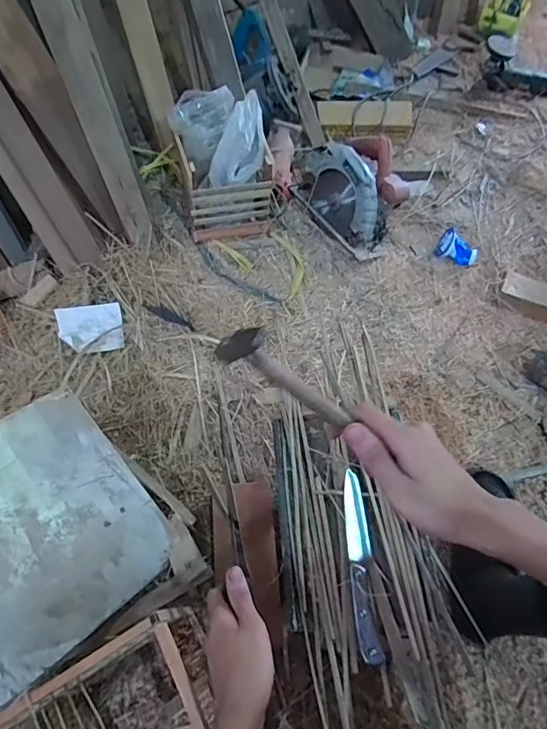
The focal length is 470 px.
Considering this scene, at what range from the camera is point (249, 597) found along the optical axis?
0.463 meters

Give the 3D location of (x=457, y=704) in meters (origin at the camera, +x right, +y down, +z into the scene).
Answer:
(0.271, 0.501, 0.693)

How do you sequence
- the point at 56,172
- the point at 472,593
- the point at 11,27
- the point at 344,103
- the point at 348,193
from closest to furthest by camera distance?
the point at 472,593 < the point at 11,27 < the point at 56,172 < the point at 348,193 < the point at 344,103

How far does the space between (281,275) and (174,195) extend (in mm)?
366

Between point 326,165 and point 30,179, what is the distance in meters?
0.628

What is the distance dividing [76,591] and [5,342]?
23.99 inches

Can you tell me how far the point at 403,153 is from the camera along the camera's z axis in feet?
4.231

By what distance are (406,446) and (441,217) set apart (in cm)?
101.6

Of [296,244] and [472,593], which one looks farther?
[296,244]

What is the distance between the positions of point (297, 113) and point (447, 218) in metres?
0.484

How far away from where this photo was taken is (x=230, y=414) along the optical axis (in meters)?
0.920

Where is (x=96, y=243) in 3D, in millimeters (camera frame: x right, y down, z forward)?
(-398, -271, 1056)

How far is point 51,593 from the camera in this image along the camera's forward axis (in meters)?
0.598

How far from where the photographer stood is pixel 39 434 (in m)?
0.688

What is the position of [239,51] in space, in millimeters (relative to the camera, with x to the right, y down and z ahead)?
(-87, -806, 1210)

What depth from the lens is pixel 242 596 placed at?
463 mm

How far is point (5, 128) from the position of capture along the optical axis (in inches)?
34.60

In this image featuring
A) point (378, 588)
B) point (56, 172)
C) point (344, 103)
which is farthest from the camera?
point (344, 103)

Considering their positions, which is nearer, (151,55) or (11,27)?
(11,27)

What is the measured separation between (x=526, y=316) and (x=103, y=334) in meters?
0.917

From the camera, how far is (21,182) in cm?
93.5

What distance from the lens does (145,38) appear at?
108.3 centimetres

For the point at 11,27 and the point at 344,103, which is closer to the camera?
the point at 11,27
